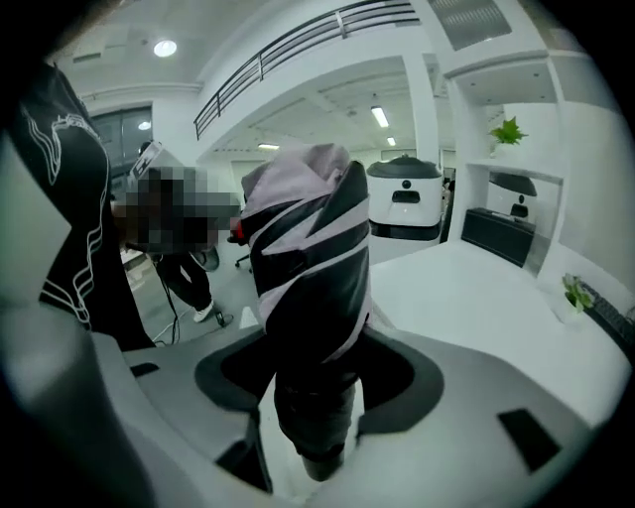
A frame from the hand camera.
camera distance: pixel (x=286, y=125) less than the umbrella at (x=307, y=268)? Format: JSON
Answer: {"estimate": false}
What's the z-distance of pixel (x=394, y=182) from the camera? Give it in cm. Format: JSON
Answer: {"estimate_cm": 78.2}
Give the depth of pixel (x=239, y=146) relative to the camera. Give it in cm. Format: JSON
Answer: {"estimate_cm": 340.6}
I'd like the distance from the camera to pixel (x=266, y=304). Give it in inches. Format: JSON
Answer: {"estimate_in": 3.2}
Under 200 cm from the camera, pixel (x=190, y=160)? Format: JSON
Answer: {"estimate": false}
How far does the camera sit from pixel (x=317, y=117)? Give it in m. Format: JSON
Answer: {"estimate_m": 2.587}
